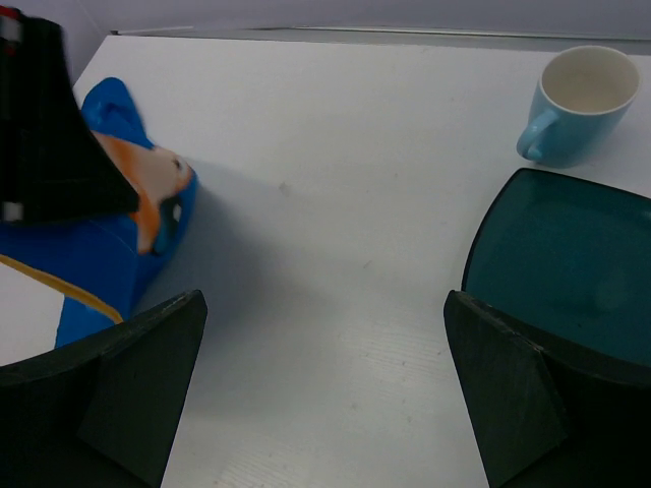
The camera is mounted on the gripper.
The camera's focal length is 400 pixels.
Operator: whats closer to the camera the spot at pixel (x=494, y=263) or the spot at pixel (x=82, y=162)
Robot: The spot at pixel (x=82, y=162)
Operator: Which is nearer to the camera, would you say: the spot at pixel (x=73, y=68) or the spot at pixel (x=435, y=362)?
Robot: The spot at pixel (x=435, y=362)
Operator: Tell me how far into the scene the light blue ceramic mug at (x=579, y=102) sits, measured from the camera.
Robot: 15.7 inches
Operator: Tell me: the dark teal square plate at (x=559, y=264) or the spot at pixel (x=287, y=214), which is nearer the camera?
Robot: The dark teal square plate at (x=559, y=264)
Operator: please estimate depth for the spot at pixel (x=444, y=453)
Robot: 13.8 inches
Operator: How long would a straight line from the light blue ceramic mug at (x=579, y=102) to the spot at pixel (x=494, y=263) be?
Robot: 7.3 inches
